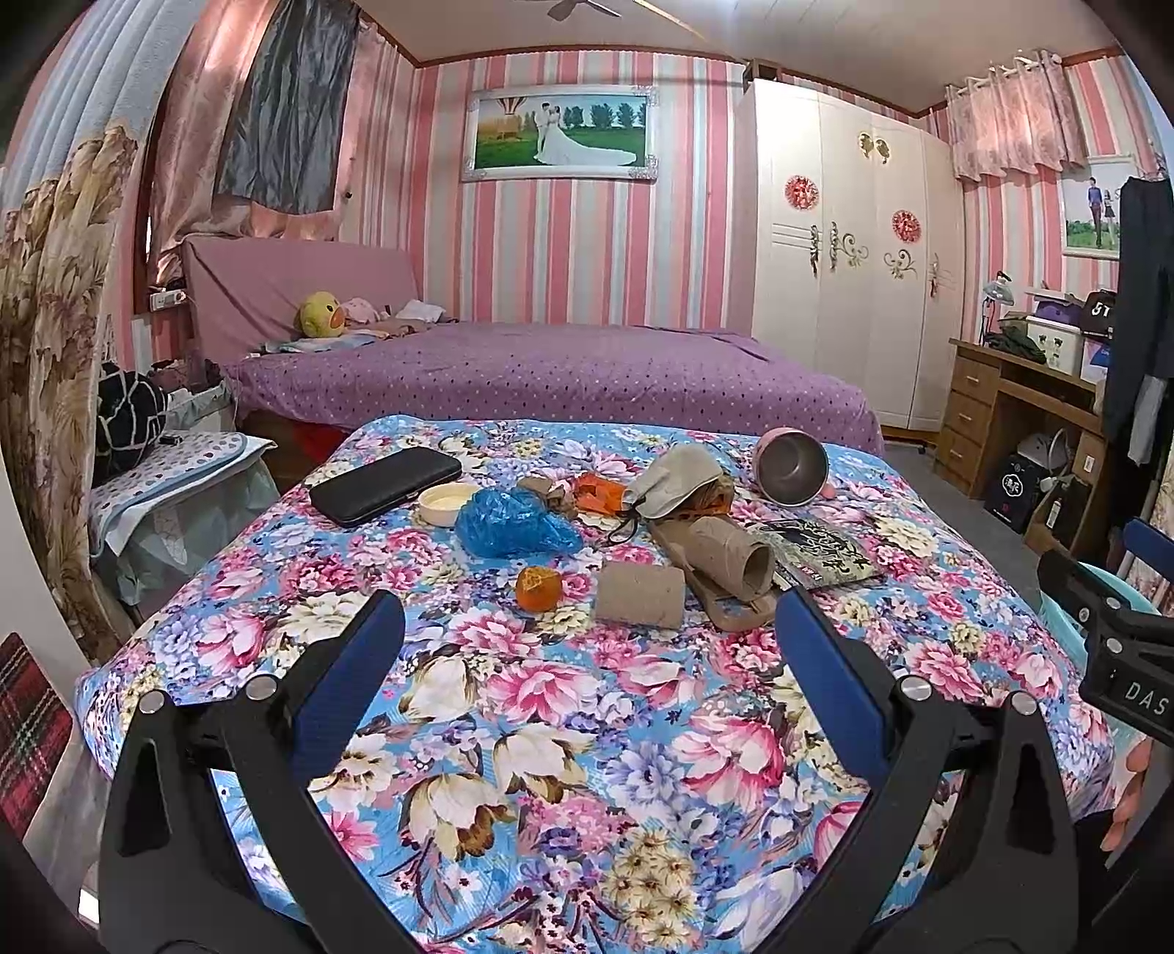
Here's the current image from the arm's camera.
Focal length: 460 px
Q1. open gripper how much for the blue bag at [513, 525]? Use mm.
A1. 53 millimetres

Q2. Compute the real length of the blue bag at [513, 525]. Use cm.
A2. 8.6 centimetres

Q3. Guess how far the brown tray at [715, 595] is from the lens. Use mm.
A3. 298 millimetres

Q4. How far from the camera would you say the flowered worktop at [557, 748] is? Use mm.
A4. 186 millimetres

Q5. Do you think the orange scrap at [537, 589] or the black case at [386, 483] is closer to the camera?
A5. the orange scrap

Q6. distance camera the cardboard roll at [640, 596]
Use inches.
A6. 10.5 inches

